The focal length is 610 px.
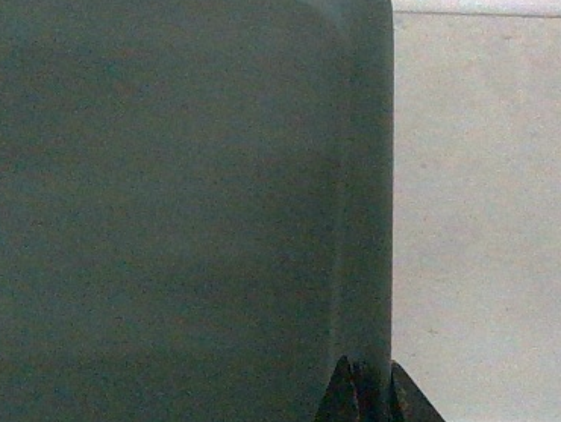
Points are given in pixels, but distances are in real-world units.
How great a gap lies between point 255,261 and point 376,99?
0.041m

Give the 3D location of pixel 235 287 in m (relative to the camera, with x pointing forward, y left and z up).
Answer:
(0.117, 0.009, -0.015)

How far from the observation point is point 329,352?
10.9 cm

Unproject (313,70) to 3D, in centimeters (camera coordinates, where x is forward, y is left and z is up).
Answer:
(14.9, -0.8, 3.4)

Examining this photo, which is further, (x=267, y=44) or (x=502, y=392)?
(x=502, y=392)

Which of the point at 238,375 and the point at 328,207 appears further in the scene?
the point at 328,207

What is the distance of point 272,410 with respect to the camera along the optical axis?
103 millimetres

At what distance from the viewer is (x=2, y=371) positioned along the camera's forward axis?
108 millimetres

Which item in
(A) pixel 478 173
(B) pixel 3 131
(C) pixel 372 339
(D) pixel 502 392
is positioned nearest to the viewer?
(C) pixel 372 339

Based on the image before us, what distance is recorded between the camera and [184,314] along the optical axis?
0.374 ft

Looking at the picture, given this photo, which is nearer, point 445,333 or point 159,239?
point 159,239

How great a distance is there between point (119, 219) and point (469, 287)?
14.1cm

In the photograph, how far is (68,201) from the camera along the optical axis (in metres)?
0.129

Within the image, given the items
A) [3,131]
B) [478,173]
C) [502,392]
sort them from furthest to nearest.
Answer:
[478,173] > [502,392] > [3,131]

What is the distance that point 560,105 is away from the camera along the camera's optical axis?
27.2 centimetres

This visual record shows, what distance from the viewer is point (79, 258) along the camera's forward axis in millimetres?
121

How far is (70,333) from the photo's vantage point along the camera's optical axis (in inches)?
4.41

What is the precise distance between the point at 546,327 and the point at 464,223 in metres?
0.050

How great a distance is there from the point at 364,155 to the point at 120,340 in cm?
5.9

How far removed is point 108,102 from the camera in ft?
0.474

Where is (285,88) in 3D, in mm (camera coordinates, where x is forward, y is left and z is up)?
(147, -1, 29)

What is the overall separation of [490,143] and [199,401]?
0.650 feet

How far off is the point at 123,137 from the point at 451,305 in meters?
0.133
